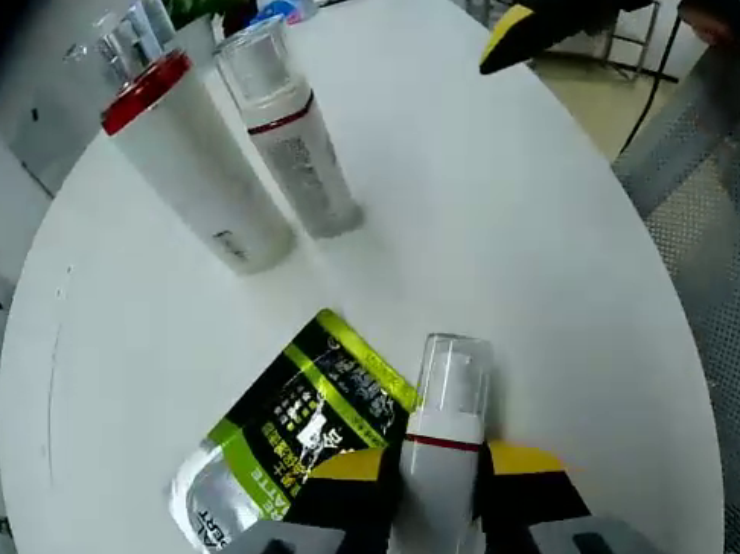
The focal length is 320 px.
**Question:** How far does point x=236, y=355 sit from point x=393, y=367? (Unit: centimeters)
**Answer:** 8.8 centimeters

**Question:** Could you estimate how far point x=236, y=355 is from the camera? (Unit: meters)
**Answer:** 0.164 meters

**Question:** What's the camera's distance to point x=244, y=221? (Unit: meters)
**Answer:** 0.153 meters

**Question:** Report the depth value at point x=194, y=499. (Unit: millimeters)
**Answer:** 127 millimeters

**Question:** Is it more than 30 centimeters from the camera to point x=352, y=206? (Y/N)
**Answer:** N

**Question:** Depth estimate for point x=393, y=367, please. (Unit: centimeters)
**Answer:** 14.1 centimeters

